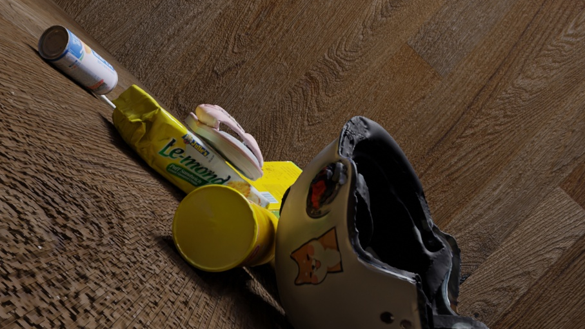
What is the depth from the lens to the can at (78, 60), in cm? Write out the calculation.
Opposite edges: (41, 34), (115, 86)
Actual size across the view ≈ 13.7 cm
Size in the image = √((115 - 41)² + (86 - 34)²) = 90 px
Focal length ≈ 590 px
Depth = focal length · actual size / size in the image = 590 · 13.7 / 90 = 89.8 cm
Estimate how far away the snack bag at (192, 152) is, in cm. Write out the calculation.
Opposite edges: (125, 89), (264, 206)
Actual size across the view ≈ 25.2 cm
Size in the image = √((264 - 125)² + (206 - 89)²) = 182 px
Depth = focal length · actual size / size in the image = 590 · 25.2 / 182 = 81.7 cm
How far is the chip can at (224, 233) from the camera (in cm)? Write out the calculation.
Opposite edges: (171, 227), (276, 227)
Actual size across the view ≈ 10.3 cm
Size in the image = 276 - 171 = 105 px
Depth = focal length · actual size / size in the image = 590 · 10.3 / 105 = 57.9 cm
